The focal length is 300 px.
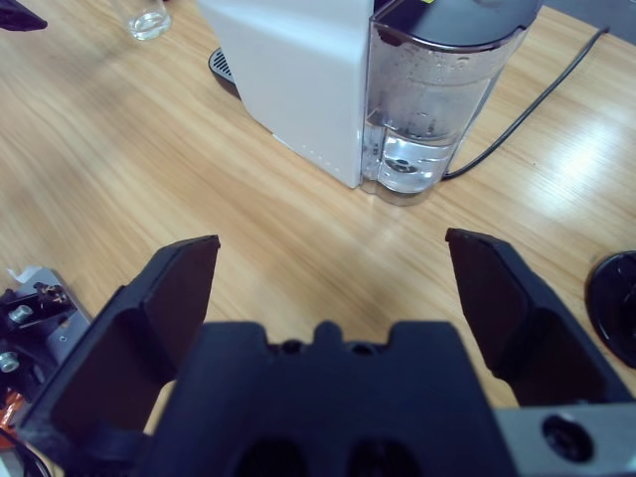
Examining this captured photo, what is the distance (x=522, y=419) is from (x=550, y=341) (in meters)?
0.034

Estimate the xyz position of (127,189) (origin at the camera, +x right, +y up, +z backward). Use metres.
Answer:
(-0.227, 0.073, -0.336)

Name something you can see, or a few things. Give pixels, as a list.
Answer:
- clear water tank (427, 110)

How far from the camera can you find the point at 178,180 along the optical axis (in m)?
0.337

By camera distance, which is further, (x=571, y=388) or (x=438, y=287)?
(x=438, y=287)

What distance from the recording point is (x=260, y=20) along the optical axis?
21.8 cm

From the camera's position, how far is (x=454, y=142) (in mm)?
235

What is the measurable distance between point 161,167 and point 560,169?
442 millimetres

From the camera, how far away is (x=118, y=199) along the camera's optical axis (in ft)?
1.091

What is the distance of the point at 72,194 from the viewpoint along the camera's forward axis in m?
0.341

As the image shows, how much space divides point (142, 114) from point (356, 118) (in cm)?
31.3

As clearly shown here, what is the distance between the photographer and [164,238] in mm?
309

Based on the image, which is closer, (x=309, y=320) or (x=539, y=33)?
(x=309, y=320)

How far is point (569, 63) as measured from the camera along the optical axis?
0.365 metres

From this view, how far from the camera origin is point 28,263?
0.311 metres

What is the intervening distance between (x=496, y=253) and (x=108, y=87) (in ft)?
1.731

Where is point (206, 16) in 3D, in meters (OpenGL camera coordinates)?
(-0.110, 0.217, -0.266)

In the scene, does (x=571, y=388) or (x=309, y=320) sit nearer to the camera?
(x=571, y=388)
